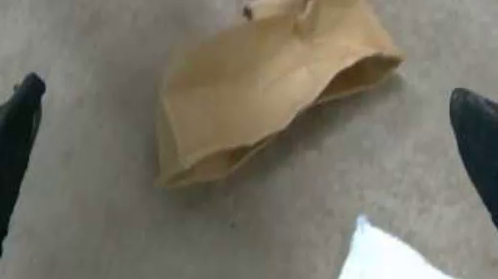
The longest measurement of the cardboard scrap at (310,46) is around 18 cm.
The estimated depth of the cardboard scrap at (310,46) from the camera is 35 cm.
